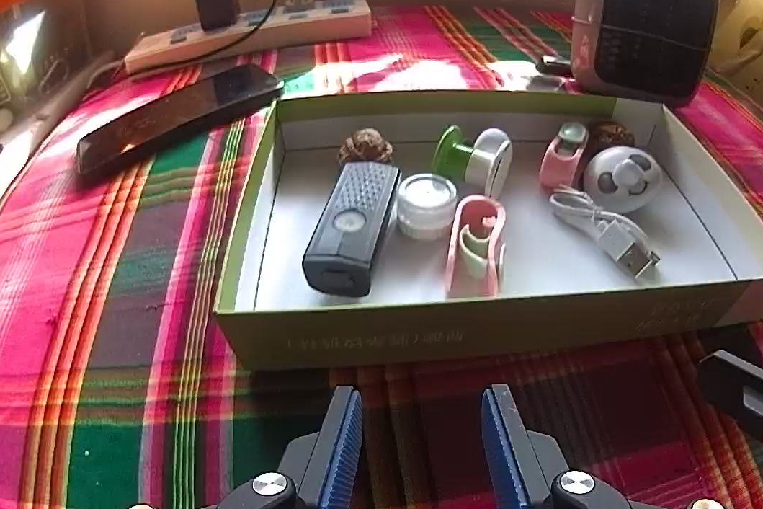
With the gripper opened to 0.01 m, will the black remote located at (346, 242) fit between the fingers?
No
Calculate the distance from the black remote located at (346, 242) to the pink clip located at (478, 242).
About 0.054 m
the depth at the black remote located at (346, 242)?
About 0.167 m
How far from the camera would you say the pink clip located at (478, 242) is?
About 0.182 m
